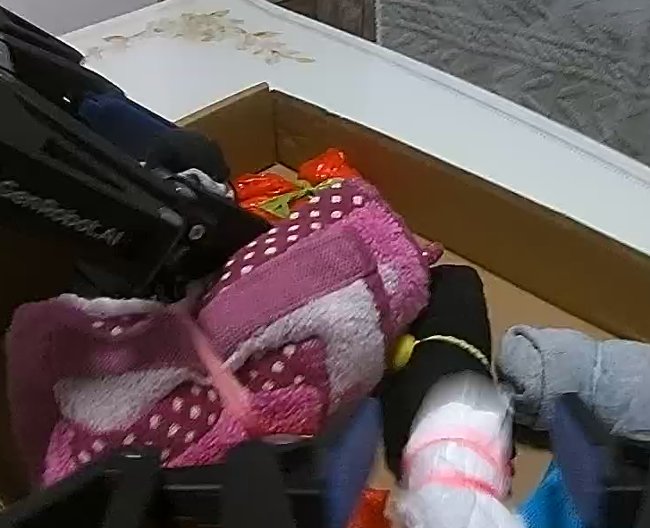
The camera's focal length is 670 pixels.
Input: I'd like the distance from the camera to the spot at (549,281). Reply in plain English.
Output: The depth of the spot at (549,281) is 28.3 cm.
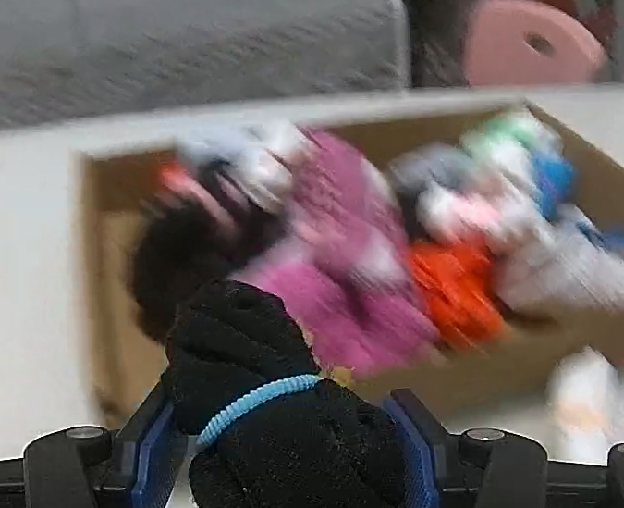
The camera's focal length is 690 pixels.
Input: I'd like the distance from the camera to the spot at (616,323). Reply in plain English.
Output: The depth of the spot at (616,323) is 30.0 cm.
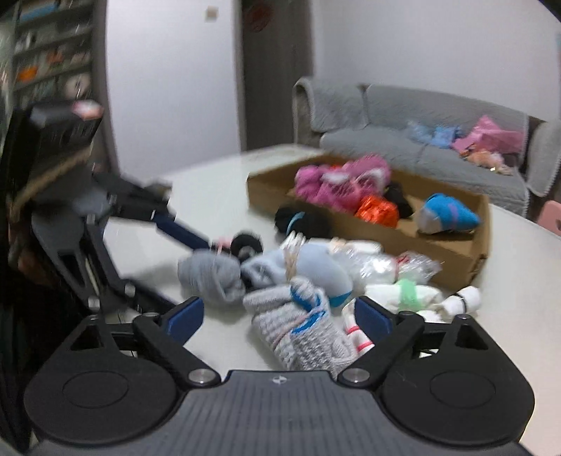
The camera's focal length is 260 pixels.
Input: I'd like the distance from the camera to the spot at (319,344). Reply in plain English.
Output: The depth of the spot at (319,344) is 14.5 cm.
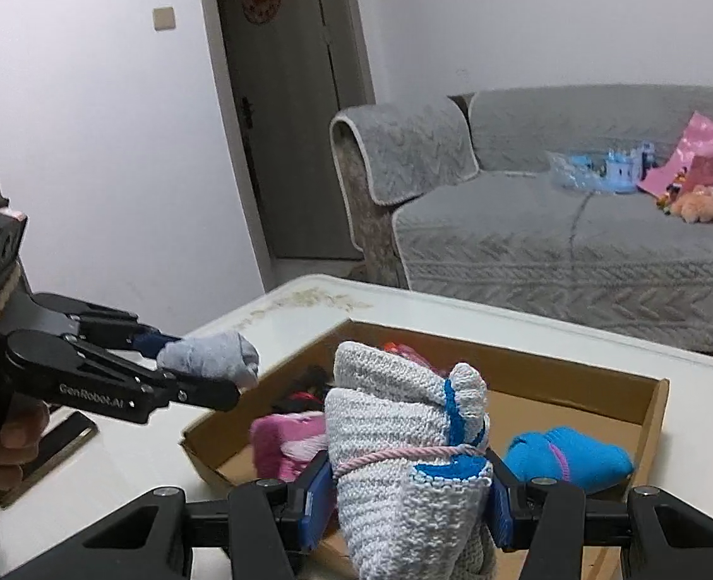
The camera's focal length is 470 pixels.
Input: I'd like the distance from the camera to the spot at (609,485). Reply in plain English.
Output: The depth of the spot at (609,485) is 24.8 cm.
